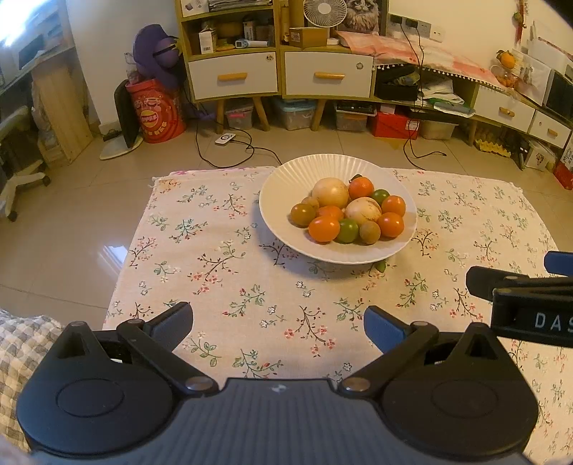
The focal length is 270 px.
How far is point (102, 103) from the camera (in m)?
1.194
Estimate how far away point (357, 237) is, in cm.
31.4
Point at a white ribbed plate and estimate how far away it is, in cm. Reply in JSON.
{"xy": [293, 181], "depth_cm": 37.8}
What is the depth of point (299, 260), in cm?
32.9
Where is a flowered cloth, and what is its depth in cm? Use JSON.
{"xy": [275, 312], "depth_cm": 28.7}
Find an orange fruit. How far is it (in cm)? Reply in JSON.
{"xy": [361, 186], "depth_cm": 34.5}
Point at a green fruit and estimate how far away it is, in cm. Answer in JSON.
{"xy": [349, 226], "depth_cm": 30.8}
